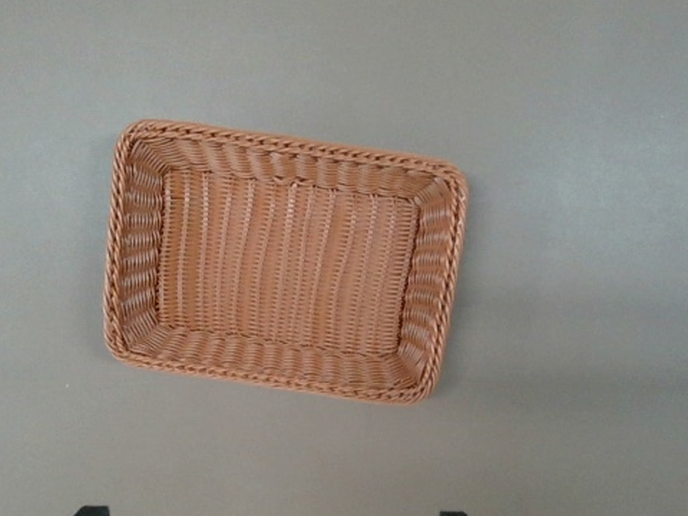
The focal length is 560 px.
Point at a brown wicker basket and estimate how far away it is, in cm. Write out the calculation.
Location: (281, 261)
Opposite edges: (109, 237), (454, 286)
Apparent span = √((454 − 109)² + (286 − 237)²) = 348 px
Real span ≈ 34.3 cm
Depth = focal length × real span ÷ apparent span = 560 × 34.3 ÷ 348 = 55.2 cm
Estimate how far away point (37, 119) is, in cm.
59.1
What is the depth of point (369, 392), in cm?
57.5
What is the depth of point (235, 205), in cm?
59.5
